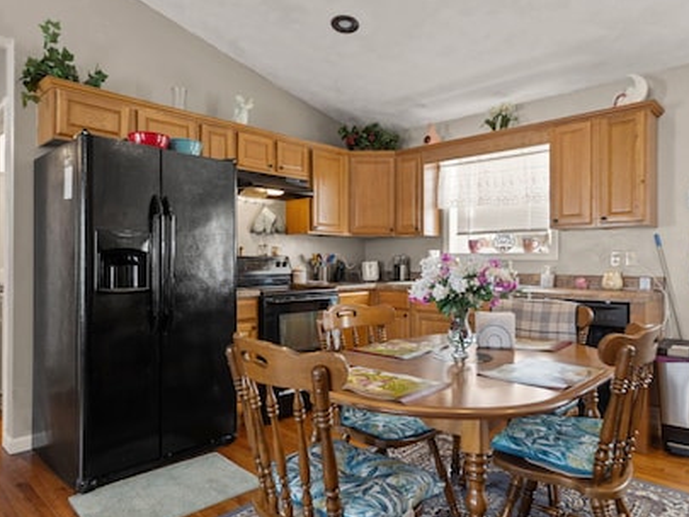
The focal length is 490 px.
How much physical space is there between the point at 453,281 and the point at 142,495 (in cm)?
187

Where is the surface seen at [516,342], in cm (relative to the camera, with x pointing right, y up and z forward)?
(83, -41, 239)

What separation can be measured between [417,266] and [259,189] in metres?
1.85

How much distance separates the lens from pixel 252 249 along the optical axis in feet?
14.6

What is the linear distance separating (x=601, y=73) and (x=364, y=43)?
176 cm

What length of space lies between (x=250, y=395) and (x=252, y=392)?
0.03ft

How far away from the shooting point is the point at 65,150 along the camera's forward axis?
8.54 feet

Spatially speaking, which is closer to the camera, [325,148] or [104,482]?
[104,482]

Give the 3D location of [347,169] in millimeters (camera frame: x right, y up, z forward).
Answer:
(27, 873, 4798)

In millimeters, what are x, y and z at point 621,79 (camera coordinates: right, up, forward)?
(2059, 1335, 3729)

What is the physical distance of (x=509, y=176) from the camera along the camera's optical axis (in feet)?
14.5

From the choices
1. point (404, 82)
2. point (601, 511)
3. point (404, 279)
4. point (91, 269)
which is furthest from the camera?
point (404, 279)

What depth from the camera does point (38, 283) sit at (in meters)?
2.95

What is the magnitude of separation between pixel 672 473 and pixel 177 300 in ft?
9.67

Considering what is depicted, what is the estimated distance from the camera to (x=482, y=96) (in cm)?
424

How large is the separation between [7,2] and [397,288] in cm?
354

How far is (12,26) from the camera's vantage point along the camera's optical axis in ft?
9.73

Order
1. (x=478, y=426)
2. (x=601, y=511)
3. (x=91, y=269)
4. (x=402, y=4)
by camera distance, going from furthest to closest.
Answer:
1. (x=402, y=4)
2. (x=91, y=269)
3. (x=601, y=511)
4. (x=478, y=426)

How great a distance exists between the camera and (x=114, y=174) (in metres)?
2.54

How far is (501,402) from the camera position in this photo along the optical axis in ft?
4.63

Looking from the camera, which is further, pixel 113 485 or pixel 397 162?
pixel 397 162

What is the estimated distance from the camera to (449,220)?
4.84m
